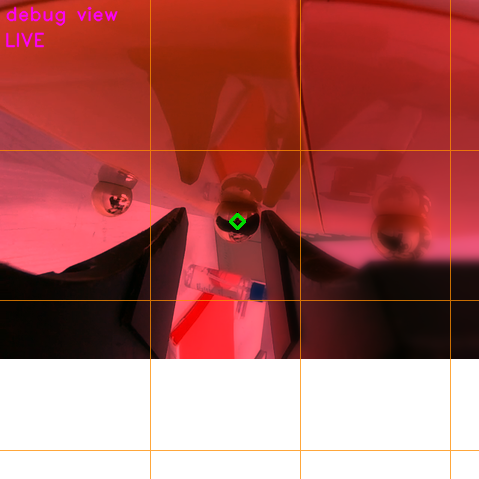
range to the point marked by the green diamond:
14 cm
